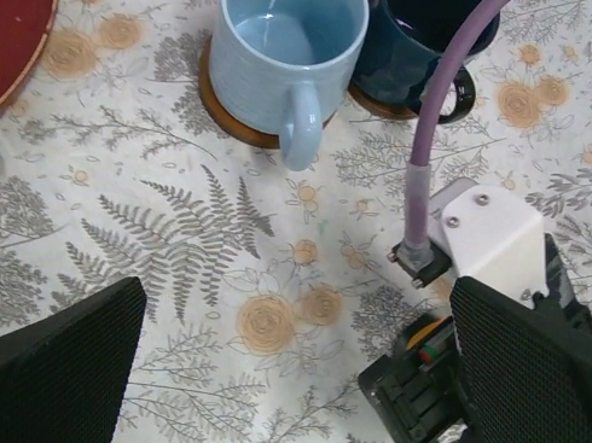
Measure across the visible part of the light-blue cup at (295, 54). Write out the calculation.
True size ≈ 8.7 cm
Opposite edges: (215, 28), (351, 73)
Size in pixels = √((351 - 215)² + (73 - 28)²) = 143 px
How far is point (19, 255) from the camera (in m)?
0.327
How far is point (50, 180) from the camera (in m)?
0.343
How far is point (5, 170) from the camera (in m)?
0.338
